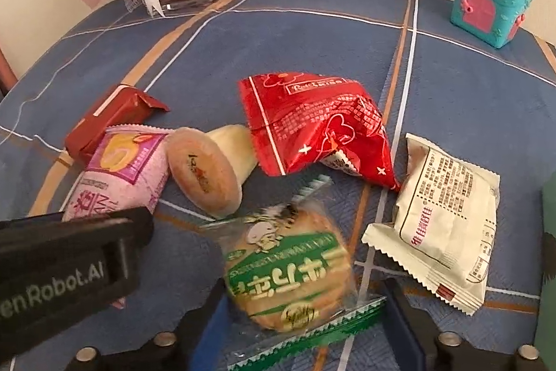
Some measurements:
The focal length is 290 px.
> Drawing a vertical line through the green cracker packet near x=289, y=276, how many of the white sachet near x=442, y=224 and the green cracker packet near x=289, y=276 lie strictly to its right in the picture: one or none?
one
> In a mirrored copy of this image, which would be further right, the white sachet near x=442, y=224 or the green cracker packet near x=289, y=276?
the green cracker packet
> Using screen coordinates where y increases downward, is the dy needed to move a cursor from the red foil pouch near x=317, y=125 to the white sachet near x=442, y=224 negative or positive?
positive
